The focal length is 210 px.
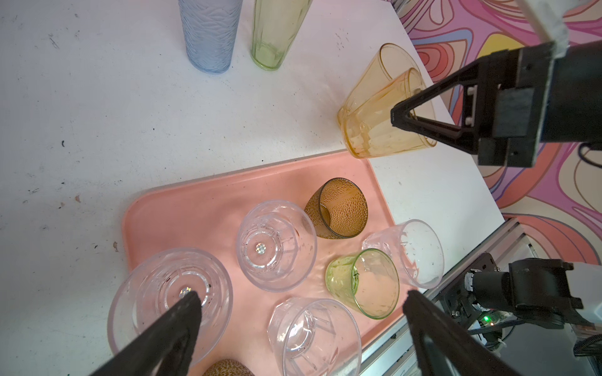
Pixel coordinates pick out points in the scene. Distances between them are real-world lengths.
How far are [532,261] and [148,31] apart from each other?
0.684m

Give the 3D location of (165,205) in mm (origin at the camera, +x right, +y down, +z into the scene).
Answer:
(-169, 24, 259)

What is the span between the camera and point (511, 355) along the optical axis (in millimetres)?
413

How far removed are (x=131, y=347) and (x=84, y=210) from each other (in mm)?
249

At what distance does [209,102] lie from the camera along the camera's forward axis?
1.074 feet

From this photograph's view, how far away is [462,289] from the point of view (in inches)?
16.00

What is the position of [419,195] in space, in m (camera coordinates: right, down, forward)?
(0.250, 0.021, 0.453)

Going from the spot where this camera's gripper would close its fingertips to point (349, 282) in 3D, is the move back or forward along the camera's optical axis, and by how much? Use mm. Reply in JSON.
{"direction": "forward", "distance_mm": 150}

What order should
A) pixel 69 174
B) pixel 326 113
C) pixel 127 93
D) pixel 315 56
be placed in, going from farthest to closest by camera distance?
pixel 315 56 → pixel 326 113 → pixel 127 93 → pixel 69 174

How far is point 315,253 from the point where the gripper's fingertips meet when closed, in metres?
0.130

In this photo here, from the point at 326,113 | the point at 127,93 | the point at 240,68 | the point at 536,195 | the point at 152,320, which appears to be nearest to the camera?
the point at 152,320

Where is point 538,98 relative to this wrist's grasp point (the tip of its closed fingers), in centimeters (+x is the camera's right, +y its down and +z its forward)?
(13.2, -9.6, 2.4)

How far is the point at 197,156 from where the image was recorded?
0.969 ft

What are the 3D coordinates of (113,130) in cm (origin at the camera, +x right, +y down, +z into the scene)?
(-23.7, -6.4, 26.4)

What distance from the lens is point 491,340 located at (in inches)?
15.97

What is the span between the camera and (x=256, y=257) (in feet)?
0.916

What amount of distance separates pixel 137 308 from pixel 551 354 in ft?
2.531

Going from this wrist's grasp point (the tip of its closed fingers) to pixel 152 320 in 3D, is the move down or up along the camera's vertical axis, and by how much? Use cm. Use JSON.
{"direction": "down", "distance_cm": 7.0}

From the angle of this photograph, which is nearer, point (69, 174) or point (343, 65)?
point (69, 174)

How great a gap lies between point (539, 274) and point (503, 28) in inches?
21.71

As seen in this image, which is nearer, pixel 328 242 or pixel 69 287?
pixel 69 287

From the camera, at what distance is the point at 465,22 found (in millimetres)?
588

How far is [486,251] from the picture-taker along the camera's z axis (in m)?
0.481

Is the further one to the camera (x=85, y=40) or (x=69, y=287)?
(x=85, y=40)

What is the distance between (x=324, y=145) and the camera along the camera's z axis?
0.392m

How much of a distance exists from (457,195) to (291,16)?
505 millimetres

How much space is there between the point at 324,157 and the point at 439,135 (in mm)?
200
